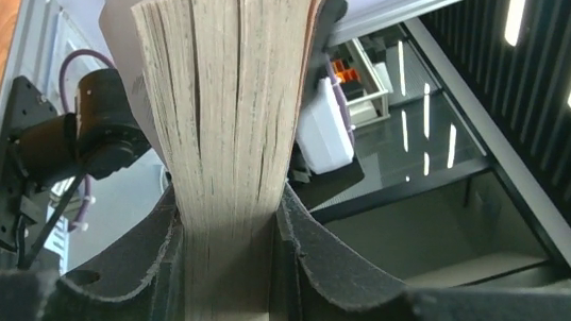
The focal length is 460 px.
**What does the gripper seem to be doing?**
Gripping a book to pick it up or move it

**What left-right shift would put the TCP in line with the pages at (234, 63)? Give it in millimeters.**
Compared with the fingertips, the pages at (234, 63) sits off to the side by 1 millimeter right.

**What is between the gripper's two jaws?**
A thick book, page edges showing

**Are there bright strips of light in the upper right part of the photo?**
Yes

